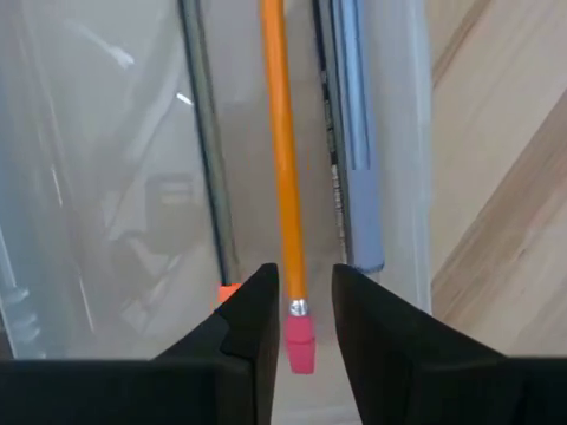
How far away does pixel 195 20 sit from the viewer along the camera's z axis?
131mm

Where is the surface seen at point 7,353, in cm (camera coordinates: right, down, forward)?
(-11.7, 6.0, 15.7)

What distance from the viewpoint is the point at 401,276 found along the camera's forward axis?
156mm

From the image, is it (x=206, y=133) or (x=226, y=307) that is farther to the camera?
(x=206, y=133)

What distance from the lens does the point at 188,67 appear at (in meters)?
0.135

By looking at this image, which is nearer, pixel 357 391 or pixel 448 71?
pixel 357 391

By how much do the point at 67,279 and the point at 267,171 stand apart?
0.090 m

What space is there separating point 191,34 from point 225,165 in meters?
0.047

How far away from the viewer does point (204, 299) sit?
15.2 cm

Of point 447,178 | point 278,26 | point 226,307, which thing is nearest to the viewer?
point 226,307

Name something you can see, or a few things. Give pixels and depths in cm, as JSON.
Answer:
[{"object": "dark pencil", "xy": [207, 165], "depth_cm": 14.2}, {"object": "blue pen", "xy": [356, 154], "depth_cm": 13.2}, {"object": "orange pencil", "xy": [281, 177], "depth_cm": 13.1}]

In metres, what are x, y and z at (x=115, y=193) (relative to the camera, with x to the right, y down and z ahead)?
(-0.064, -0.007, 0.143)

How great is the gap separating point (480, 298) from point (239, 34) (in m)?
0.140

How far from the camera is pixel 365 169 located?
133 mm

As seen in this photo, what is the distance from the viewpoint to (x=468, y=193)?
0.492 feet

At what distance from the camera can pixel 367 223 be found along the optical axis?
0.445ft

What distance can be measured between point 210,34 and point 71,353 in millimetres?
140

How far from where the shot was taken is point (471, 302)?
15.9 centimetres
